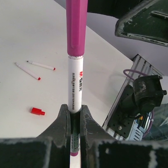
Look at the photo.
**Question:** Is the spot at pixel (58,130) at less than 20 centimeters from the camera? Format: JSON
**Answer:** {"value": true}

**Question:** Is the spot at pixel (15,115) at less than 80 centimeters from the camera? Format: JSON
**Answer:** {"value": true}

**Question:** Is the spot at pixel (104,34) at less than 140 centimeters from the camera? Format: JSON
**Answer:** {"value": true}

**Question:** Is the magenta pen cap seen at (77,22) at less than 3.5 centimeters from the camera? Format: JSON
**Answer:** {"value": false}

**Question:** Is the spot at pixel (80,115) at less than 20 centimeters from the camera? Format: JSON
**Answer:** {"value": true}

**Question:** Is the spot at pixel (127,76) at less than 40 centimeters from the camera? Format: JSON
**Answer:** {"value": false}

